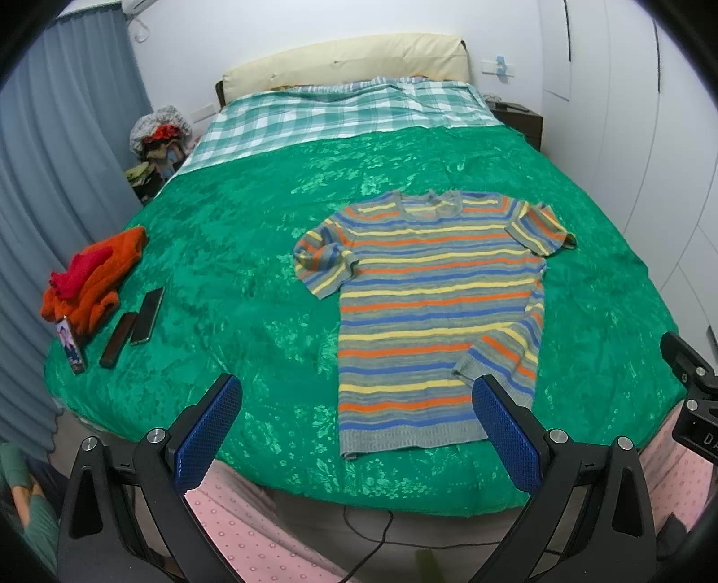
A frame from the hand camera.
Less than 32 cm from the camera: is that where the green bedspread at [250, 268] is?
No.
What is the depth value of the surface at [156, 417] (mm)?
300 mm from the camera.
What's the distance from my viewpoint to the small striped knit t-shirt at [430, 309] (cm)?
Its depth is about 37 cm.
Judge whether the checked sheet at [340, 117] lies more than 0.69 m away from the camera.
Yes.
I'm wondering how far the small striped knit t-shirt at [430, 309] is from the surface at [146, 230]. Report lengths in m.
0.93 m or so.
